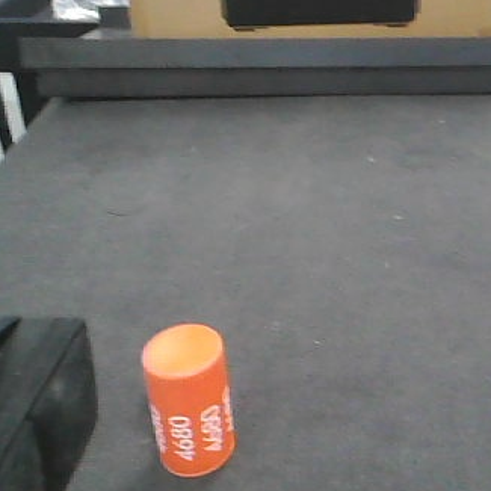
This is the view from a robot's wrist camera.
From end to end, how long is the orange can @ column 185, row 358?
~0.088 meters

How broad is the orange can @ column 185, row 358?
~0.044 meters

